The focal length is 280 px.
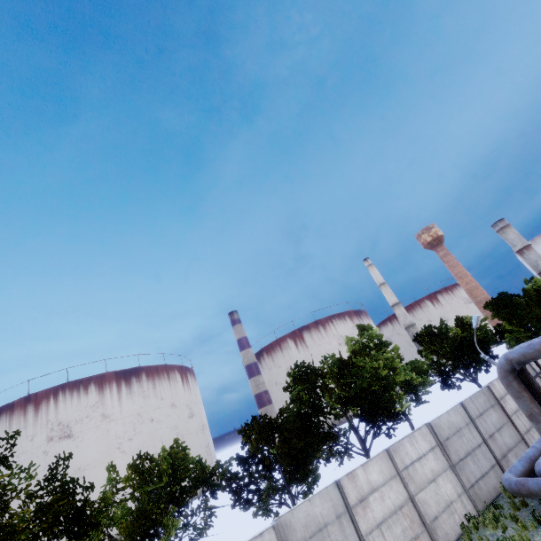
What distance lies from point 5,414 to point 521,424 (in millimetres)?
82366

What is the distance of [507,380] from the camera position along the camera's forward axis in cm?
1042

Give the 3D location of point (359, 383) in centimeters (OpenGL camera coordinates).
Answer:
(450, -576, -1429)

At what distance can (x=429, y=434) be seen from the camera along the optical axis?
44.0 feet

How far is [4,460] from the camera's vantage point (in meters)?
9.61

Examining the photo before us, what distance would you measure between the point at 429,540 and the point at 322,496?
4.64m

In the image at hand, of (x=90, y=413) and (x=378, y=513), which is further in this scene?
(x=90, y=413)

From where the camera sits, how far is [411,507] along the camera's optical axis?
1117cm

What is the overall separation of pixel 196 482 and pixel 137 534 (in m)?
3.21

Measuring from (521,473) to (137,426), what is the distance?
68.8 metres

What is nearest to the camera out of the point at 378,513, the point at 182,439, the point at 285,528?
the point at 285,528

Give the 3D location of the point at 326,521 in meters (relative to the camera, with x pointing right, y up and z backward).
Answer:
(1.98, -8.87, -9.90)

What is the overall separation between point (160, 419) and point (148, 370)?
11853mm

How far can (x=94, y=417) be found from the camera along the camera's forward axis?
58.9 meters

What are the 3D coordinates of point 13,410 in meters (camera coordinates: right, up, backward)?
(-52.50, -28.77, -57.58)

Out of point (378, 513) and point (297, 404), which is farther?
point (297, 404)

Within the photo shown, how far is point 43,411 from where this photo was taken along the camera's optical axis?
57445mm

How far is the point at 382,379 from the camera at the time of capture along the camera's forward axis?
1567 centimetres

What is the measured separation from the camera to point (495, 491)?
12.9 metres

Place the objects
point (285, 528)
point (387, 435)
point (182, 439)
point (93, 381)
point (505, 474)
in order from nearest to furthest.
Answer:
point (285, 528) < point (505, 474) < point (387, 435) < point (93, 381) < point (182, 439)

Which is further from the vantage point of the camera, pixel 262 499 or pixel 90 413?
pixel 90 413

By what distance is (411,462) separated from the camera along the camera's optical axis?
12.3 m

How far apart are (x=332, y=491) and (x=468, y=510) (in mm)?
6531
